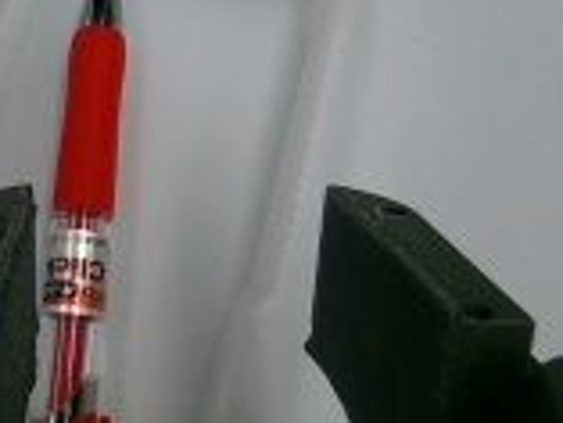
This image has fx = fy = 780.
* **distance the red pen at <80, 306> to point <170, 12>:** 7 centimeters
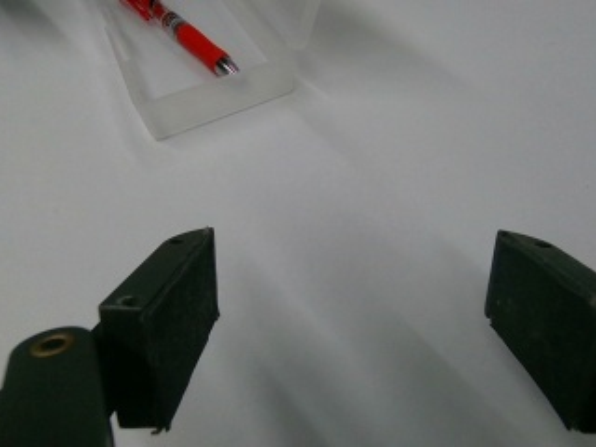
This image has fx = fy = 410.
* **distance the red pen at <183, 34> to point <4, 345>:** 16 centimeters
